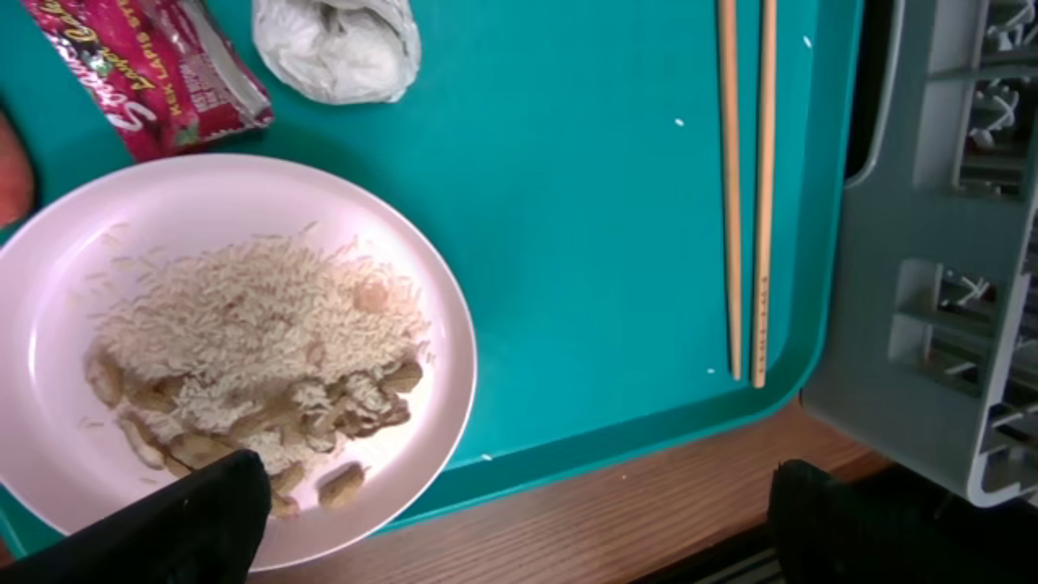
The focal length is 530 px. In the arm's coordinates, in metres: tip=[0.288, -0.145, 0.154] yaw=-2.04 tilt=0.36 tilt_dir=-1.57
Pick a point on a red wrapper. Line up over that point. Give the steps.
Red wrapper: pixel (146, 65)
Spot straight below the gripper: (409, 274)
Offset right in the picture ≈ -0.086 m
Offset up in the picture ≈ 0.081 m
Picture right, in the arm's axes = (cos(yaw), sin(yaw)) = (cos(-2.04), sin(-2.04)) = (-0.452, -0.892)
Picture up, in the arm's axes = (-sin(yaw), cos(yaw)) = (0.892, -0.452)
Move = offset right * picture right + offset up * picture up = -0.086 * (-0.452, -0.892) + 0.081 * (0.892, -0.452) = (0.111, 0.040) m
New position = tip + move = (0.288, -0.145) + (0.111, 0.040) = (0.399, -0.105) m
Length of the move = sqrt(0.111^2 + 0.040^2) = 0.118 m
Lined up already (within 0.02 m)? 0.118 >= 0.02, so no
